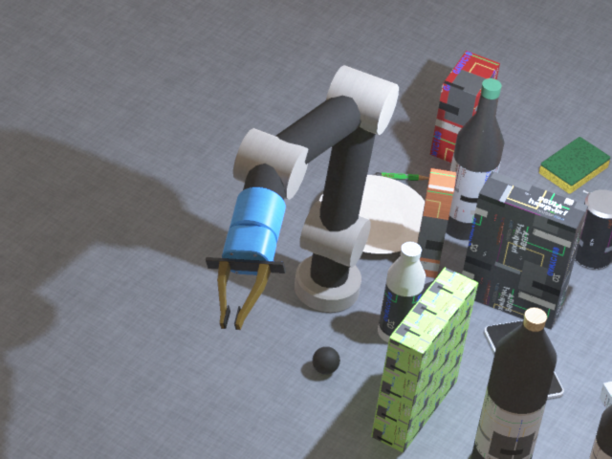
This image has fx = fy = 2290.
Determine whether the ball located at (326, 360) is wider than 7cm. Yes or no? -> no
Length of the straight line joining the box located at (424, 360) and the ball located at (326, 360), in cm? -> 24
